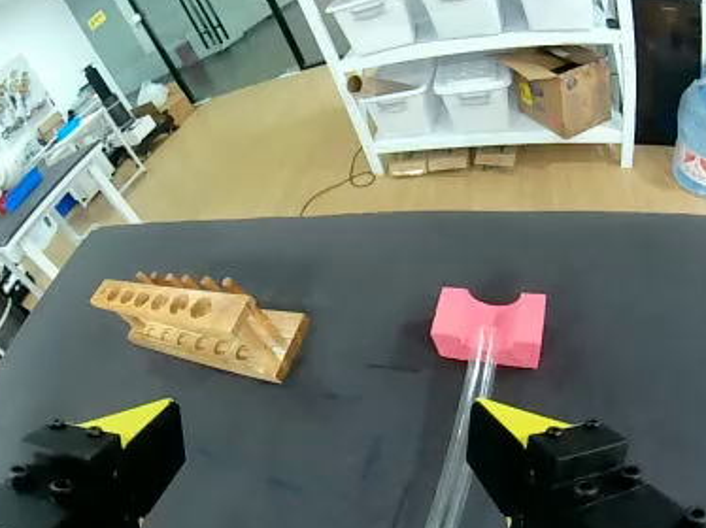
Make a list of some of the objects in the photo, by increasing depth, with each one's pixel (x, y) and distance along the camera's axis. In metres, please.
1. pink foam block: [518, 327]; 0.250 m
2. wooden test tube rack: [204, 321]; 0.300 m
3. white metal shelf: [516, 34]; 1.085 m
4. cardboard box: [567, 89]; 1.131 m
5. white plastic bin: [472, 91]; 1.333 m
6. white metal shelf: [525, 131]; 1.383 m
7. white plastic bin: [414, 112]; 1.529 m
8. cardboard box: [499, 155]; 1.531 m
9. cardboard box: [440, 159]; 1.674 m
10. cardboard box: [403, 165]; 1.772 m

